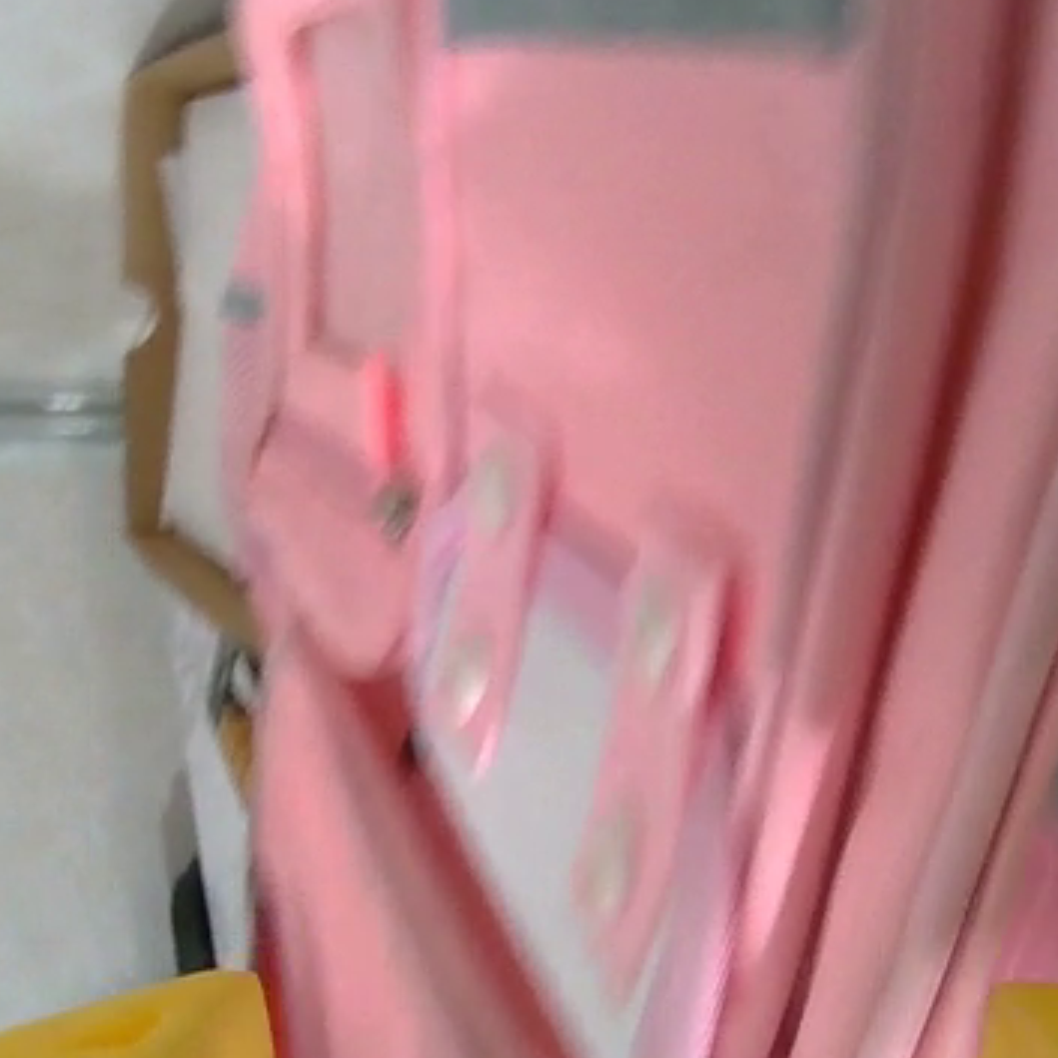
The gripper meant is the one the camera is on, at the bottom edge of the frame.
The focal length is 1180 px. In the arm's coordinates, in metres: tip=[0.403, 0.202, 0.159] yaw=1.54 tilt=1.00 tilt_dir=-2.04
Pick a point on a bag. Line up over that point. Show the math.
Bag: pixel (561, 349)
Where the gripper would land: (893, 956)
Gap right in the image ~ -0.067 m
Gap up in the image ~ 0.065 m
Image right, in the arm's axes = (cos(yaw), sin(yaw)) = (cos(1.54), sin(1.54)) = (0.031, 1.000)
Image up, in the arm's axes = (-sin(yaw), cos(yaw)) = (-1.000, 0.031)
Move = gap right * image right + gap up * image up = -0.067 * (0.031, 1.000) + 0.065 * (-1.000, 0.031) = (-0.067, -0.065) m
Goal = tip + move = (0.403, 0.202) + (-0.067, -0.065) = (0.336, 0.137) m
Distance to move = sqrt((-0.067)**2 + (-0.065)**2) = 0.093 m
Lined up to begin with (within 0.02 m)? 0.093 >= 0.02, so no
